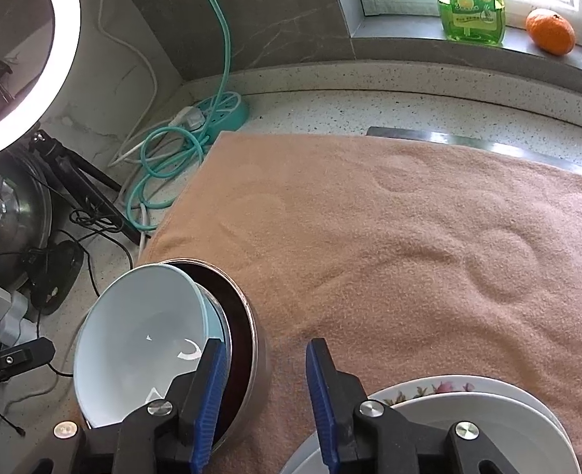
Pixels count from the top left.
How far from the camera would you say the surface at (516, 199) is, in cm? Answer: ~23.4 cm.
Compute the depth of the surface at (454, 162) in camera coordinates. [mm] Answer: ~279 mm.
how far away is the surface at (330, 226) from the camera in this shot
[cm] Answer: ~27.5 cm.
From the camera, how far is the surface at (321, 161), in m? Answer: ~0.331 m.
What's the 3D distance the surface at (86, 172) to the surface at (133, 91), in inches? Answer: ~7.7 in.
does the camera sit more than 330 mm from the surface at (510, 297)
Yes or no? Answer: No.
